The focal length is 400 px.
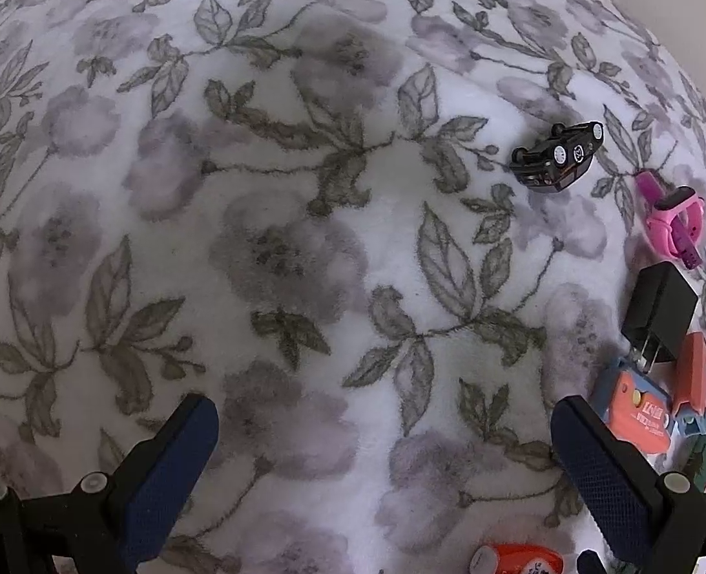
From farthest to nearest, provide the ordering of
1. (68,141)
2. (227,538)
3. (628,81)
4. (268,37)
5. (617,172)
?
1. (628,81)
2. (617,172)
3. (268,37)
4. (68,141)
5. (227,538)

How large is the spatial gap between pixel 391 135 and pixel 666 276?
7.44 inches

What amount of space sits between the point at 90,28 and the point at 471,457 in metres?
0.373

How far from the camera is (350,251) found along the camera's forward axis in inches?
7.52

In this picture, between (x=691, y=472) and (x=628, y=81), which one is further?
(x=628, y=81)

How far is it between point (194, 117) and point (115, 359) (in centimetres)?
13.2

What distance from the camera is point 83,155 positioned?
179mm

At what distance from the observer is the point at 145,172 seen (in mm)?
183

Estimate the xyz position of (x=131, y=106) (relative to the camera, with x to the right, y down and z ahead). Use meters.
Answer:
(-0.131, -0.104, 0.189)

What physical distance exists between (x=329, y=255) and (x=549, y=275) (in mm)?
124

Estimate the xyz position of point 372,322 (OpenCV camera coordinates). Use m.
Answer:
(0.009, 0.017, 0.186)

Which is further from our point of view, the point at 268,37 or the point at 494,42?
the point at 494,42

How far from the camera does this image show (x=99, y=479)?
68 mm

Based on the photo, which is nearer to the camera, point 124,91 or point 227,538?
point 227,538

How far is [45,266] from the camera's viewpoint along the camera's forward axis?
0.165 meters

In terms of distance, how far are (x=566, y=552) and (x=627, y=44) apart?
0.447 metres

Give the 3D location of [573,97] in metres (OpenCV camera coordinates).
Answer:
(0.163, -0.142, 0.239)

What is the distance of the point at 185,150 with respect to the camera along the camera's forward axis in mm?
188

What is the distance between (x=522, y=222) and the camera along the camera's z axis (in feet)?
0.687

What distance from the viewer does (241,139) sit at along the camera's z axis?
19.4cm

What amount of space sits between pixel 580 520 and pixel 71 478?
0.940 feet

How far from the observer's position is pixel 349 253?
191mm

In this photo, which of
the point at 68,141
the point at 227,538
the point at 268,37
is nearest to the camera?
the point at 227,538
